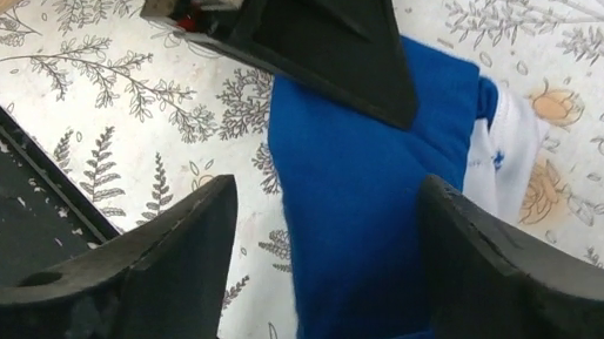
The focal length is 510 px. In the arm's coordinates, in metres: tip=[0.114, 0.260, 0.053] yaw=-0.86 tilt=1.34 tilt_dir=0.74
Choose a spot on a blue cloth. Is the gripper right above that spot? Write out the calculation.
Blue cloth: at (354, 164)
Going straight down, the gripper lands at: (330, 199)
Error right in the picture ≈ 0.008 m
Error up in the picture ≈ 0.011 m
Picture right, in the arm's axes = (cos(yaw), sin(yaw)) = (cos(-0.86), sin(-0.86)) = (0.652, -0.758)
Picture up, in the arm's axes = (-sin(yaw), cos(yaw)) = (0.758, 0.652)
Move = error right × picture right + error up × picture up = 0.008 × (0.652, -0.758) + 0.011 × (0.758, 0.652) = (0.014, 0.001) m
Target = tip + move = (0.114, 0.260) + (0.014, 0.001) = (0.128, 0.261) m
Length of the move = √(0.014² + 0.001²) = 0.014 m
Lined up (within 0.02 m)? 0.014 < 0.02, so yes
